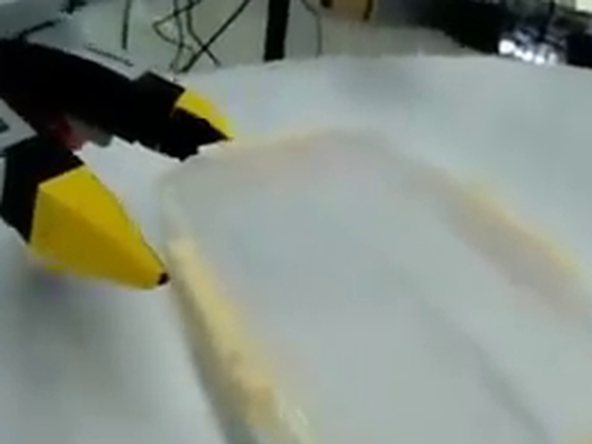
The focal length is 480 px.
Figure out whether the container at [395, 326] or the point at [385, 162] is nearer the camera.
the container at [395, 326]
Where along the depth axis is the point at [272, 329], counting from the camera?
21.0 cm
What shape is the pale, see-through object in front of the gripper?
Roughly rectangular with rounded corners
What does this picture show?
A blurry view of a black and yellow gripper beside a translucent, pale object with yellowish edges on a white surface, with dark cables in the background.
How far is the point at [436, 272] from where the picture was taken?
24.5 cm
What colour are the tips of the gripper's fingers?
The tips of the gripper's fingers are yellow.
